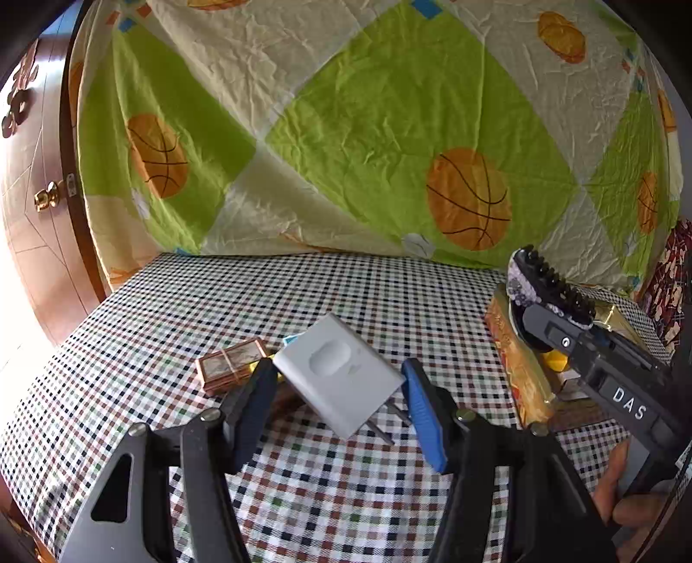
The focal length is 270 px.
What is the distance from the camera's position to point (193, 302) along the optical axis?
1.089 feet

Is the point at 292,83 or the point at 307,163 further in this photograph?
the point at 307,163

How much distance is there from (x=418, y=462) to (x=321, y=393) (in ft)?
0.434

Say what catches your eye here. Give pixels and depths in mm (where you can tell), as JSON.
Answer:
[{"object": "white plug adapter", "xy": [339, 372], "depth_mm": 106}, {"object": "wooden door", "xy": [34, 195]}, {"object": "basketball-print sheet", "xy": [346, 130], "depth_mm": 306}, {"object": "brown card box", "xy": [229, 366], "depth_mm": 226}]

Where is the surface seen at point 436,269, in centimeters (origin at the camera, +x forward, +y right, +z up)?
(43.1, 16.8, 4.5)

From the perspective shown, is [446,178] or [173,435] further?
[446,178]

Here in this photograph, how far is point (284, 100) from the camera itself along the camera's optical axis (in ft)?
0.929

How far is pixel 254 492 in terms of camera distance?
145 mm

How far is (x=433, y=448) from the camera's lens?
6.8 centimetres

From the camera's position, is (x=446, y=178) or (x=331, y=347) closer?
(x=331, y=347)

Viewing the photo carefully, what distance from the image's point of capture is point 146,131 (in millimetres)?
291

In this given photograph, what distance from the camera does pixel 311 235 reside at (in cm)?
42.7

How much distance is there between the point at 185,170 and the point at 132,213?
6.93 inches

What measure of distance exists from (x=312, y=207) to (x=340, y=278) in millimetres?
121

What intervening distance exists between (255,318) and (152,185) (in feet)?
1.005

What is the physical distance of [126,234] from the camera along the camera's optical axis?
430 millimetres

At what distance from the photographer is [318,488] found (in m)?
0.153

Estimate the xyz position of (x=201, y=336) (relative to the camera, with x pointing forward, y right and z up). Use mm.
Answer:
(279, -160, -48)
